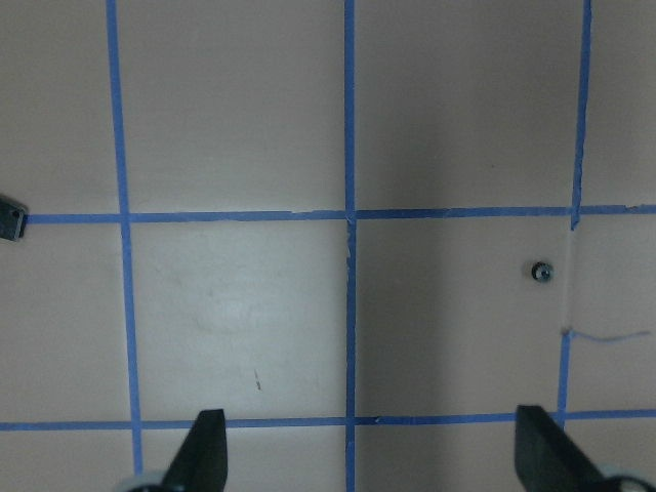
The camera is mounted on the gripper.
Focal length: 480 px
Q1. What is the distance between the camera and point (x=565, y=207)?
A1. 51.2 cm

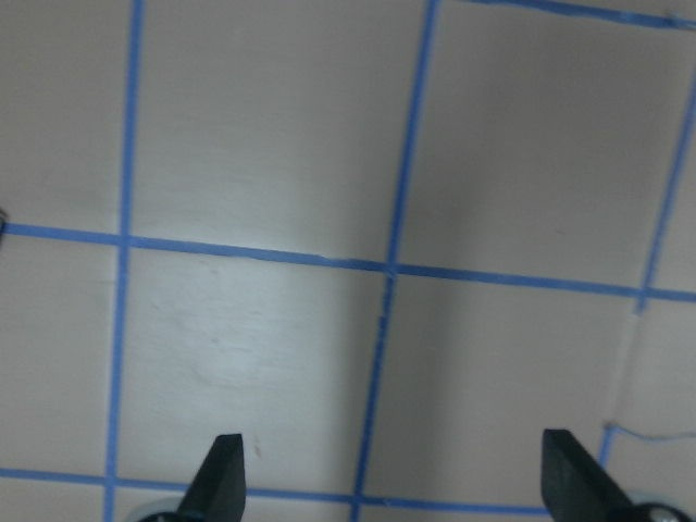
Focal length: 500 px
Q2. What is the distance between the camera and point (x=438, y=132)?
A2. 44.2 cm

